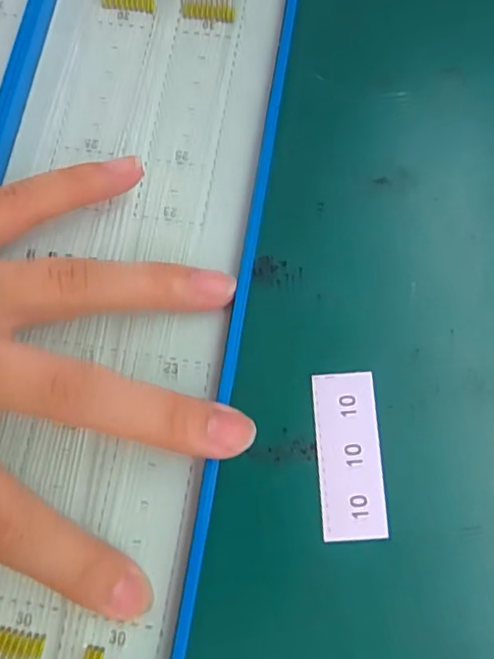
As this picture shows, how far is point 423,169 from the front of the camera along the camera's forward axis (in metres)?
0.19

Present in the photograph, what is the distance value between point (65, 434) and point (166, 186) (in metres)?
0.08

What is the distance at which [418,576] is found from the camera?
0.525ft

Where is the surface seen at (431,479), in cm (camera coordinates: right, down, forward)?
(5.3, 4.2, 16.5)

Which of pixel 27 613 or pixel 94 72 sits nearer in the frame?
pixel 27 613

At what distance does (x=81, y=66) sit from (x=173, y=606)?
0.17 metres

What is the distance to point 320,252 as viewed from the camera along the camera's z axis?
18.2cm

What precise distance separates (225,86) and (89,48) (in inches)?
1.97

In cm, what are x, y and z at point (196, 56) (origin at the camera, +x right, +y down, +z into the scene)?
(-1.7, -9.4, 18.7)

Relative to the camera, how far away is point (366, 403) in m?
0.17

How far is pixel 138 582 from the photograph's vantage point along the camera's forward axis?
0.15 metres

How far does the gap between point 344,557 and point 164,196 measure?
0.12 metres

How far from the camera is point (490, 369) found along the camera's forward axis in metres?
0.17

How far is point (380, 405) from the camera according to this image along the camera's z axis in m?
0.17

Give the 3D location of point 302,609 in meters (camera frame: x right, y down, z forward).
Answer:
(0.015, 0.076, 0.160)

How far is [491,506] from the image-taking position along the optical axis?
0.536 ft

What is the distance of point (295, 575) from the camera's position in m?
0.16

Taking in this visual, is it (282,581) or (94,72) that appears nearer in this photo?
(282,581)

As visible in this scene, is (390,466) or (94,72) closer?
(390,466)

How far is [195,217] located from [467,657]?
0.14 meters

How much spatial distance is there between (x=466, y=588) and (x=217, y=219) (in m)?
0.13
